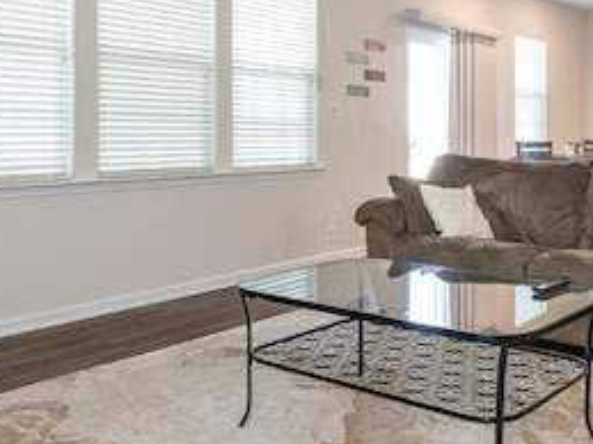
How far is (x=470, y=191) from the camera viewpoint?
424 centimetres

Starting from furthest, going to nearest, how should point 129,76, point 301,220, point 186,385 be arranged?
point 301,220, point 129,76, point 186,385

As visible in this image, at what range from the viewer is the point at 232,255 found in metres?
5.39

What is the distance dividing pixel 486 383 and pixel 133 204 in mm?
2714

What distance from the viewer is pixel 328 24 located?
19.2 ft

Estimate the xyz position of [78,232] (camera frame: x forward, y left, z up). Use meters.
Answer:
(4.62, 1.21, -0.04)

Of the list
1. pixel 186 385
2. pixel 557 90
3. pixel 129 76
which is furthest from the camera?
pixel 557 90

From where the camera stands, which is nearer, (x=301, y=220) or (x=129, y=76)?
(x=129, y=76)

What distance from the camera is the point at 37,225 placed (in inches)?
176

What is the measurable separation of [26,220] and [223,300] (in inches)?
48.8

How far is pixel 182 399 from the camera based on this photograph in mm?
3186

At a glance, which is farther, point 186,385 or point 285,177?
point 285,177

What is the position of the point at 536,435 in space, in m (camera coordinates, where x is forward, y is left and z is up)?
(2.50, -0.85, -0.76)

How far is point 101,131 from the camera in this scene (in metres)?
4.72

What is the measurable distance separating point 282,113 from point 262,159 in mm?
401

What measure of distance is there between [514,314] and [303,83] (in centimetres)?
376

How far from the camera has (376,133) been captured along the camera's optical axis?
6.32 m

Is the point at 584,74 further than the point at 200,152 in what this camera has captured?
Yes

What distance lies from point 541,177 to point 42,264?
114 inches

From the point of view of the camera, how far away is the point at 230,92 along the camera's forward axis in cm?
530

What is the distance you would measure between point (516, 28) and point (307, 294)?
610cm

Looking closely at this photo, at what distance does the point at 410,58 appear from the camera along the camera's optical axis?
21.7ft

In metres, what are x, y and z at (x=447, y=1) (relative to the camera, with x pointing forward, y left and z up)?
(6.90, -1.49, 2.20)
